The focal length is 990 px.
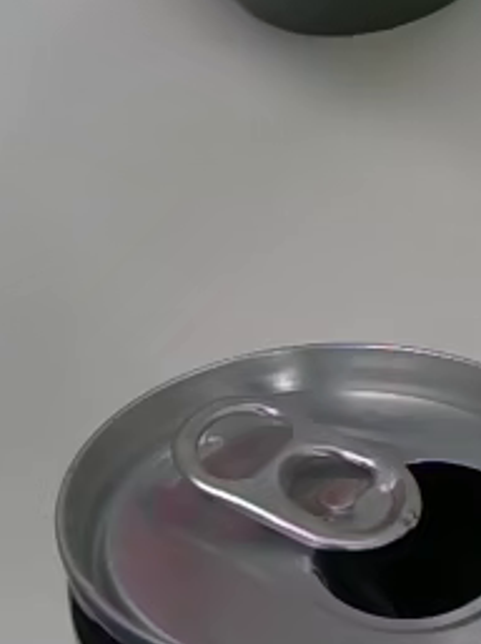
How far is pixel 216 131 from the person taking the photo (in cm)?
45.2

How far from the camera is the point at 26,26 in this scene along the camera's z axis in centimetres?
52.2

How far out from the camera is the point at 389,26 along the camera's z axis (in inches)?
17.61

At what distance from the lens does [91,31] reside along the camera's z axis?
50.7 centimetres

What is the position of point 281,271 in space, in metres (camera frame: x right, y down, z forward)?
(0.017, -0.020, 0.404)

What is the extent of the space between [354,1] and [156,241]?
0.448ft

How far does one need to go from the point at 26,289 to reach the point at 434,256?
176 millimetres

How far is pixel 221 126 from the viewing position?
0.452m

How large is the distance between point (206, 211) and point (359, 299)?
0.084 metres

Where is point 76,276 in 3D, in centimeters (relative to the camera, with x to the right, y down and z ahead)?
(-6.9, -1.9, 43.3)

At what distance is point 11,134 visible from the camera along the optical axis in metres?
0.488

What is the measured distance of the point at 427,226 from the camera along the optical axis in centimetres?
39.4

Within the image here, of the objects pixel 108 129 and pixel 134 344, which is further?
pixel 108 129

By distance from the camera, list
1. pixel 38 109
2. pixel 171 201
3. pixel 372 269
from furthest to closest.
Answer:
pixel 38 109, pixel 171 201, pixel 372 269

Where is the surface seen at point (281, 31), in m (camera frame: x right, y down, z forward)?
(0.020, -0.136, 0.468)

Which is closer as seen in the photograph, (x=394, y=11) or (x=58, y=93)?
(x=394, y=11)

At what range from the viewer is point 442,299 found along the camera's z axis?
37.6 centimetres

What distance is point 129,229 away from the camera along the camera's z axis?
43.8cm

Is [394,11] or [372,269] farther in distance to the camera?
[394,11]

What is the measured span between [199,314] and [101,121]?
124 millimetres

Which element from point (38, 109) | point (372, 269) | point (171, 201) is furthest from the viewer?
point (38, 109)

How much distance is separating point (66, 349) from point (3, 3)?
0.221 meters

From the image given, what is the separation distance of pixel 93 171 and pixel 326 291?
13.4 cm
